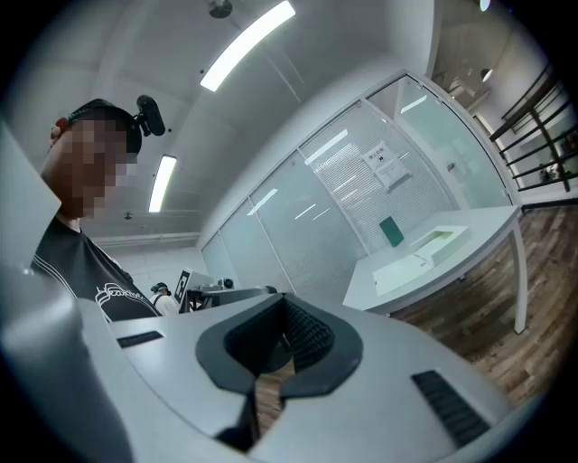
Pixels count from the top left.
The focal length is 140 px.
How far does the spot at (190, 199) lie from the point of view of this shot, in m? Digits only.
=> 2.67
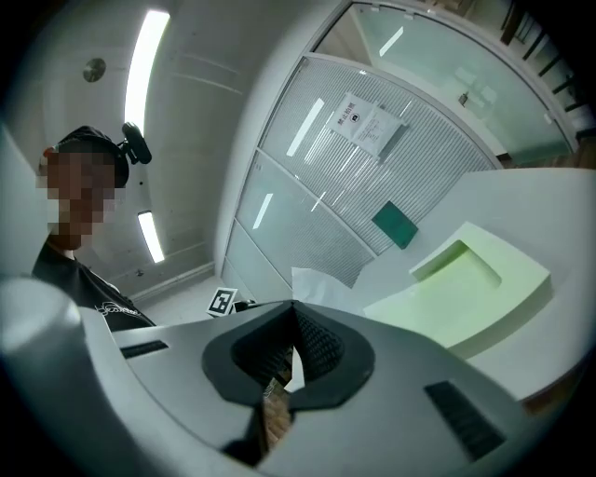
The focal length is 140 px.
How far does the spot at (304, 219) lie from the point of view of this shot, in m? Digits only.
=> 1.25
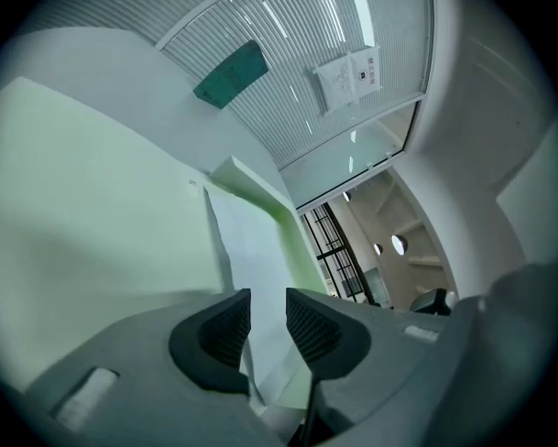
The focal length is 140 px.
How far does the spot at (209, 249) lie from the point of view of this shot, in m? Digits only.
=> 0.12
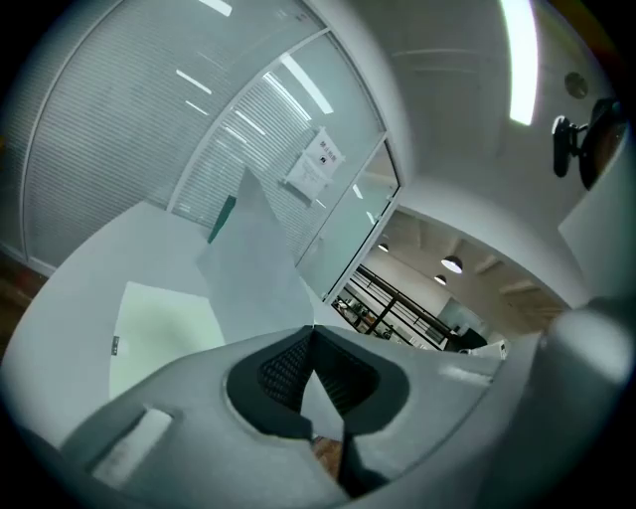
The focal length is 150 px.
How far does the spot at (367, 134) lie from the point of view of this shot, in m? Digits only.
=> 1.06
